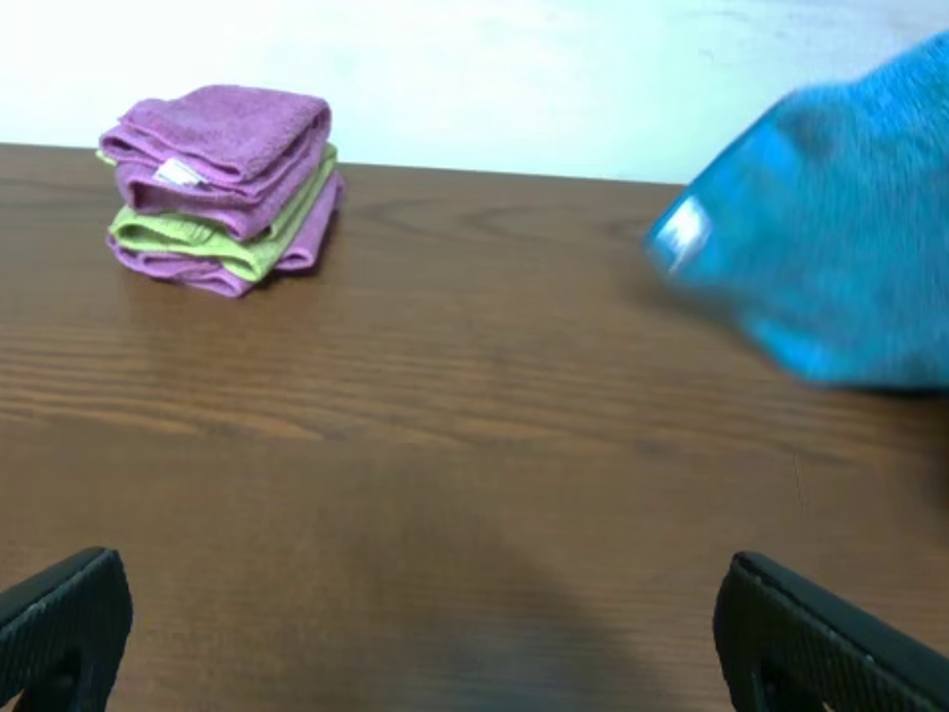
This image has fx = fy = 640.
Quick one, camera's view: which side of the white label @ column 172, row 175 is farther from the gripper, left or right?
left
To get the white label @ column 172, row 175 farther from the gripper, should someone slide it right or left in the camera image?
left
Should the camera pan right to bring the magenta cloth @ column 244, row 131 to the centre of the shot?
no
